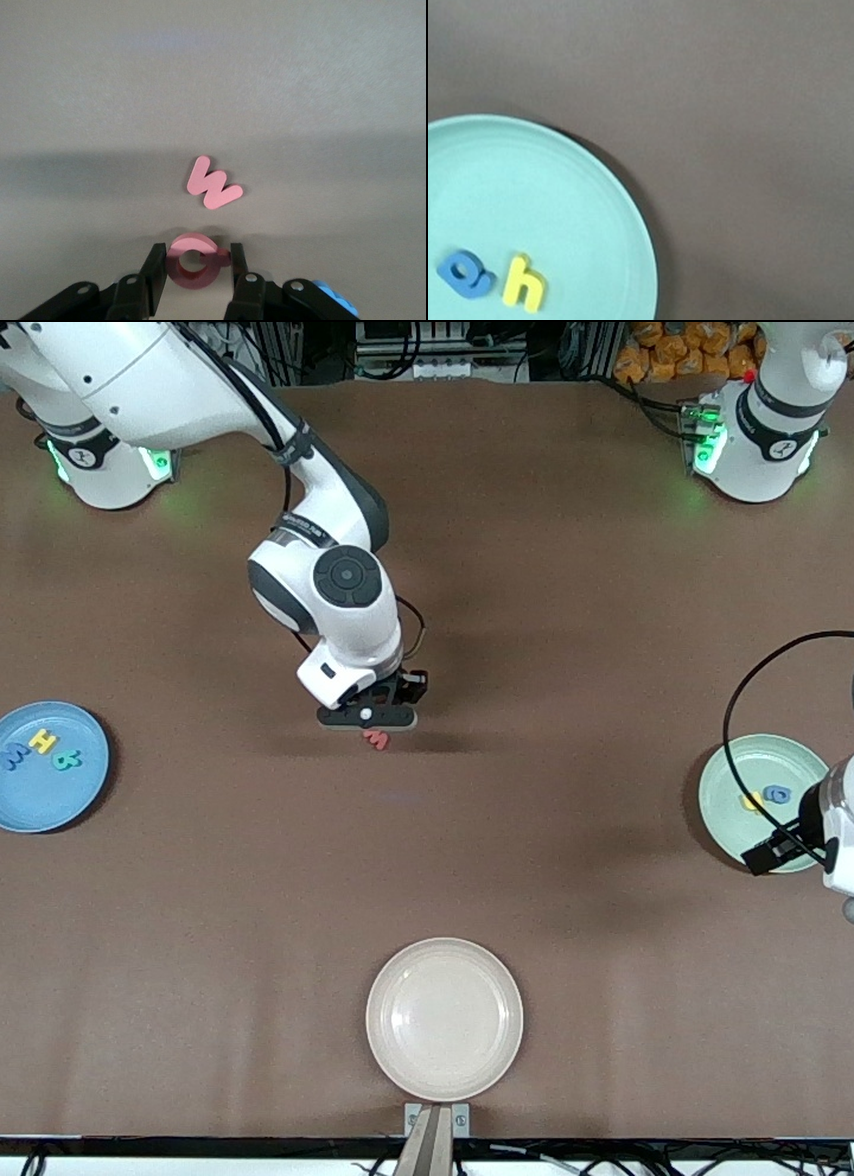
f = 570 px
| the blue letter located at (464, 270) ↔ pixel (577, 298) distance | 7.6 cm. |
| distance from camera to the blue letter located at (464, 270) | 37.3 cm. |
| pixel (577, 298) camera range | 36.7 cm. |
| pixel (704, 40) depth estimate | 33.6 cm. |
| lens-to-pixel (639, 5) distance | 33.7 cm. |
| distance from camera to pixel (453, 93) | 35.8 cm. |
